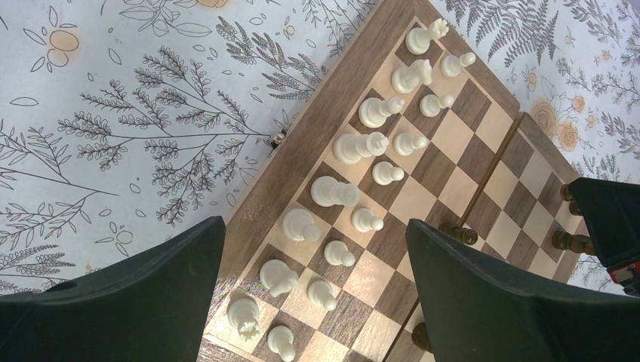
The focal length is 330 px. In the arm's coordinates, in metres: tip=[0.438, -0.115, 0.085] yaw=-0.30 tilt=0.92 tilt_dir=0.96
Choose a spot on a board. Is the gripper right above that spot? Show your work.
Board: pixel (358, 332)
Going straight down, the gripper lands at: (287, 214)
Gap right in the image ≈ 0.053 m
Gap up in the image ≈ -0.083 m
Image right, in the arm's axes = (cos(yaw), sin(yaw)) = (cos(-0.30), sin(-0.30)) = (0.955, -0.296)
Image up, in the arm's axes = (-sin(yaw), cos(yaw)) = (0.296, 0.955)
Move = gap right × image right + gap up × image up = 0.053 × (0.955, -0.296) + (-0.083) × (0.296, 0.955) = (0.026, -0.095) m
Target = tip + move = (0.438, -0.115) + (0.026, -0.095) = (0.464, -0.210) m
Length of the move = √(0.026² + (-0.095)²) = 0.098 m
Lined up (within 0.02 m)? 0.098 ≥ 0.02, so no
